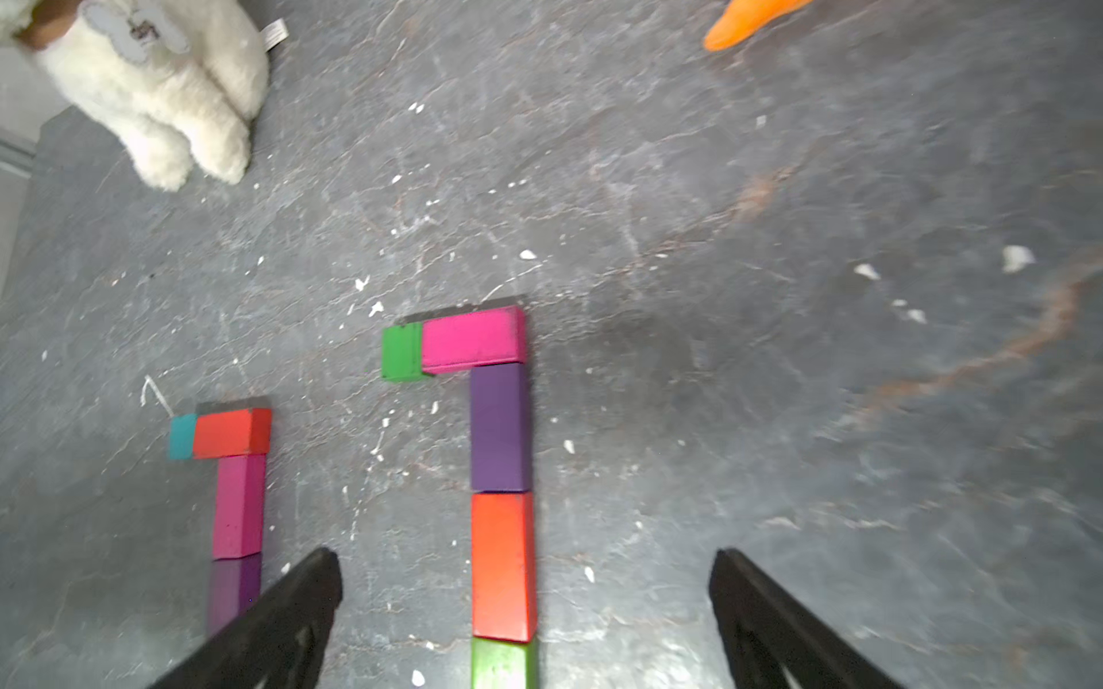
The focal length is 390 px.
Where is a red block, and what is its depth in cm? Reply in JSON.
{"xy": [231, 434], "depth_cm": 26.7}
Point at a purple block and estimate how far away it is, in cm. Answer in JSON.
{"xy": [500, 383], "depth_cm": 20.3}
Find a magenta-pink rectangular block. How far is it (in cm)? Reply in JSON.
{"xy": [480, 338], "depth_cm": 21.1}
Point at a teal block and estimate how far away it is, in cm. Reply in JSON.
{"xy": [181, 426], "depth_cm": 28.9}
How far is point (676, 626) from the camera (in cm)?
17.0
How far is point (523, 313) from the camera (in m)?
0.22
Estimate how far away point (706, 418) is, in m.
0.18
